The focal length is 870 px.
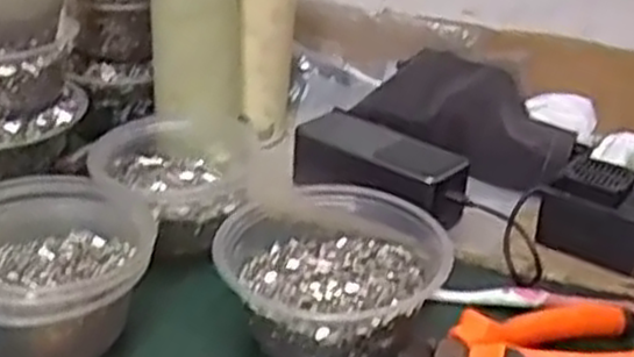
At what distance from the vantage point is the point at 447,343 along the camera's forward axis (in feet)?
1.641

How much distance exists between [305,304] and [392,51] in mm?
374

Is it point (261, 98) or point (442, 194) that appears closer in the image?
point (442, 194)

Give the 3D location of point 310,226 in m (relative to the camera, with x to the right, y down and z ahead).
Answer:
(-0.005, 0.034, 0.624)

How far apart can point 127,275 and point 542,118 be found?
393 mm

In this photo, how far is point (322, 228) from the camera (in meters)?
0.620

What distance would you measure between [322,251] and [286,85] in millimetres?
243

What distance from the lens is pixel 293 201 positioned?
0.642 meters

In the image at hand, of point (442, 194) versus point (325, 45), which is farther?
point (325, 45)

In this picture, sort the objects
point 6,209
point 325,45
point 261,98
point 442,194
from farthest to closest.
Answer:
1. point 325,45
2. point 261,98
3. point 442,194
4. point 6,209

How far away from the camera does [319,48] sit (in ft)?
2.759

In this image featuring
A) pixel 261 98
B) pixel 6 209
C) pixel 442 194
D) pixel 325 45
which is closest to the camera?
pixel 6 209

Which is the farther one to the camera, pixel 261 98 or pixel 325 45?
pixel 325 45

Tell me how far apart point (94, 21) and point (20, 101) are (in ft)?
0.360

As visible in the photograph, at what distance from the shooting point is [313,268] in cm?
53.5

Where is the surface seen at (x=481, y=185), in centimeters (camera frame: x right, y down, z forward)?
(12.7, 0.5, 67.5)

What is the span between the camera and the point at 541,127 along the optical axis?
0.685 metres

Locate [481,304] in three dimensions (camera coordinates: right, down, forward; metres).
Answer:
(0.105, 0.080, 0.564)

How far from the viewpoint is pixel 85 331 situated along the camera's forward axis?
47.6 cm

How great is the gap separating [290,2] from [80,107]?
184mm

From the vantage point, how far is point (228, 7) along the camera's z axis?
64.2 cm

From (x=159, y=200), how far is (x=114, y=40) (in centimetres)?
20.1

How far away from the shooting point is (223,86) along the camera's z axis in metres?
0.678
